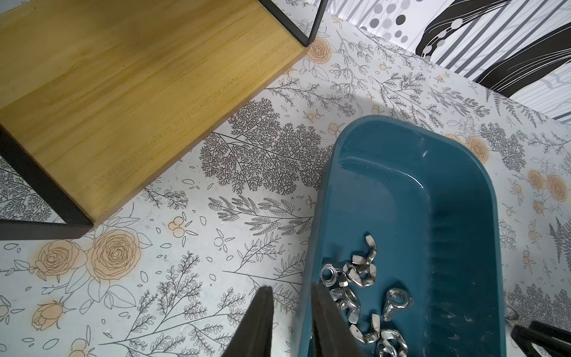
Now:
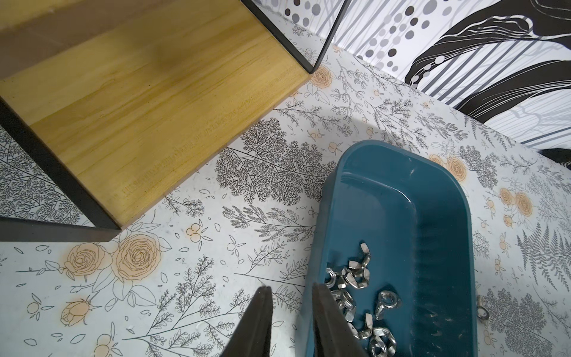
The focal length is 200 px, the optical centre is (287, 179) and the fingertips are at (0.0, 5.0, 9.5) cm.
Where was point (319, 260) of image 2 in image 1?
[314, 255]
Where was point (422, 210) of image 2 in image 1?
[437, 197]
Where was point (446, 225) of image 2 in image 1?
[466, 213]
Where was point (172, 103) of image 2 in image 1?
[150, 85]
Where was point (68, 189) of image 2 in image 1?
[35, 182]
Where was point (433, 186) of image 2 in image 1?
[450, 168]
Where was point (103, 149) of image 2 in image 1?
[73, 137]
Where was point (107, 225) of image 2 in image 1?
[78, 220]
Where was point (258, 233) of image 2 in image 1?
[249, 226]
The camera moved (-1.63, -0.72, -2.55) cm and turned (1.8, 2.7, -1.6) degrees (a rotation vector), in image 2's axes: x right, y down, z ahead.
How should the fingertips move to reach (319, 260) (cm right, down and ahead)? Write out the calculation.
Match in image 1: (314, 255)
Lens distortion: small
Corrected for the turn = (314, 255) rotated by (-1.8, -2.7, 1.6) degrees = (303, 262)
Disparity in x = 303 - 319 = -16 px
Pixels from centre = 303 - 287 = 16 px
Depth = (focal length * move right - pixels from centre * move ahead) / disparity = (200 * (-1.63) - 16 * (-2.55)) / (-16) = (-326 - (-40.8)) / (-16) = -285.2 / (-16) = 17.8 cm
Right of the camera: about 2.9 cm
Down from the camera: about 6.8 cm
From the fingertips = (right, down, depth) - fingertips = (2.9, 6.8, 17.8) - (0.0, 5.0, 9.5) = (2.9, 1.8, 8.3) cm
Between the fingers? no
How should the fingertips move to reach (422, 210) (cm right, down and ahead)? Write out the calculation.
Match in image 1: (437, 197)
Lens distortion: small
Corrected for the turn = (437, 197) rotated by (-1.8, -2.7, 1.6) degrees = (423, 207)
Disparity in y = 207 - 210 = -3 px, too small to triangulate
Estimated depth: about 26.8 cm
Right of the camera: about 18.0 cm
Down from the camera: about 3.9 cm
From the fingertips = (right, down, depth) - fingertips = (18.0, 3.9, 26.8) - (0.0, 5.0, 9.5) = (18.0, -1.1, 17.3) cm
Between the fingers? no
